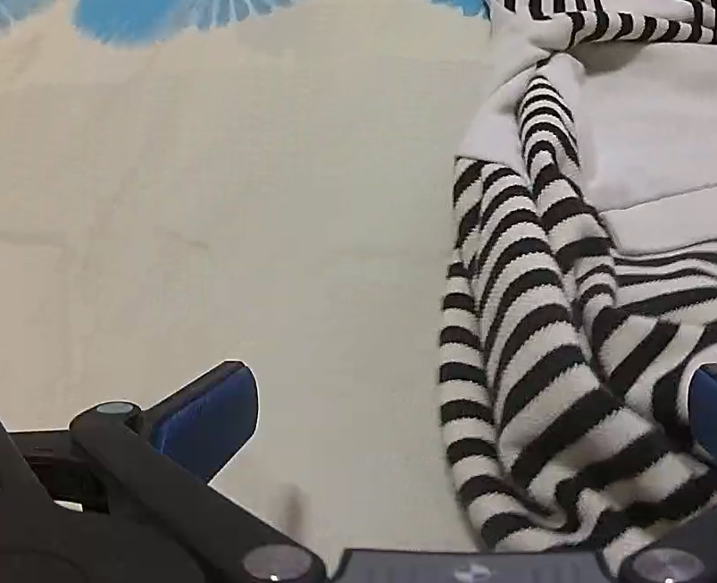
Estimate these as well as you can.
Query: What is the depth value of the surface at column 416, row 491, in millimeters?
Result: The depth is 204 mm.
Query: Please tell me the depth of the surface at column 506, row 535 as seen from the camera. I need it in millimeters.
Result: I'd estimate 176 mm.
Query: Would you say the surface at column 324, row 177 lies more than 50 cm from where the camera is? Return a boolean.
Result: False
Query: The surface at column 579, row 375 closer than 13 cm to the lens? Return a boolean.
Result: False
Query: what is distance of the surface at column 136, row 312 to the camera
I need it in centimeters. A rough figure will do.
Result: That's 27 cm.
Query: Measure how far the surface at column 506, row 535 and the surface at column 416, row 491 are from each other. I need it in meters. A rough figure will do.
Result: roughly 0.04 m
